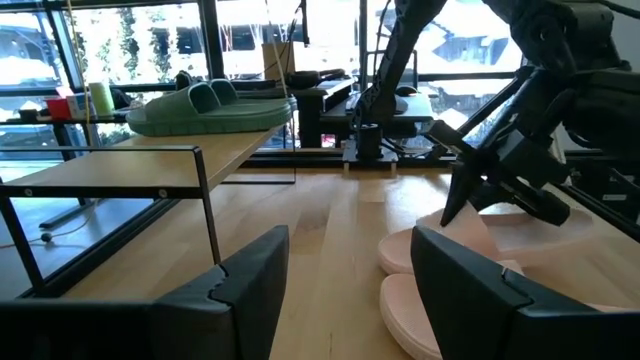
Which is further off, the surface at (534, 235) or the surface at (52, 186)?
Answer:
surface at (534, 235)
how far away is the surface at (522, 113) from the camera in this shot
Answer in centimeters. Just the number.
Answer:
35.8
Which lies at the greater depth: the surface at (164, 213) or the surface at (447, 176)?
Answer:
surface at (447, 176)
